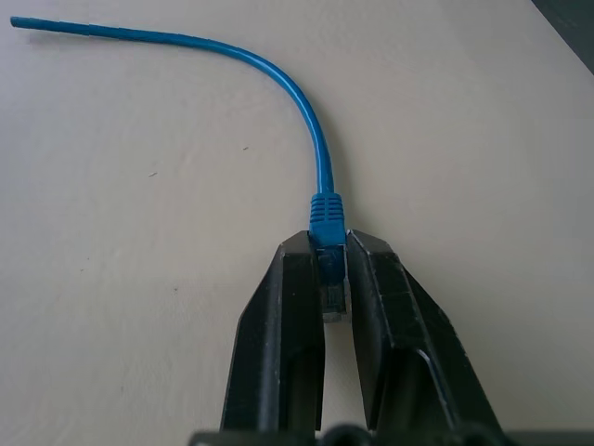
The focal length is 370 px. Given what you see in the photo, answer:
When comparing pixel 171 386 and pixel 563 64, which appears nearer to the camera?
pixel 171 386

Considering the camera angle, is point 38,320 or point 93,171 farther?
point 93,171

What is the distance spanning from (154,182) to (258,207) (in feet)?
0.122

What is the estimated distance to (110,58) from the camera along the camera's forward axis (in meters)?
0.154

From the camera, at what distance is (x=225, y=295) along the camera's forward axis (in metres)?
0.101

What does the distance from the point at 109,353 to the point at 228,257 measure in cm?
3.9

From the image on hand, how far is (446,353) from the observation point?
0.061m

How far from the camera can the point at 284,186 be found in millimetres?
119

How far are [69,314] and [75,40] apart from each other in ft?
0.417

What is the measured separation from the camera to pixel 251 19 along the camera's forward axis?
0.169 m

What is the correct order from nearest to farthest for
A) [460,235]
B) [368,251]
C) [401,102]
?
[368,251] → [460,235] → [401,102]

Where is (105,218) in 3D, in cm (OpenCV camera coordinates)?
(-6.1, -0.2, 11.5)

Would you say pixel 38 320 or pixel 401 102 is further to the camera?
pixel 401 102

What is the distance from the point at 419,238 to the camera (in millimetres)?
108

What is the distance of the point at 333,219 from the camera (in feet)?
0.335

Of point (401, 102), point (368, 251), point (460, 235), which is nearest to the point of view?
point (368, 251)

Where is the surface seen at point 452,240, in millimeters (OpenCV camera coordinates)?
(46, 5, 108)

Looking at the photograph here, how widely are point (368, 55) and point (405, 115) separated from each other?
40 millimetres

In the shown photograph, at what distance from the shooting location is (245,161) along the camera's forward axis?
0.412ft

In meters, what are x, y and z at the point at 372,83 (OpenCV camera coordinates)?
(0.031, -0.057, 0.147)

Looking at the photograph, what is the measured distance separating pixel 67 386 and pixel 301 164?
91 mm

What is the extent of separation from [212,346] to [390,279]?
0.050 meters

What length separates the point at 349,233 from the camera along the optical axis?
0.094 meters
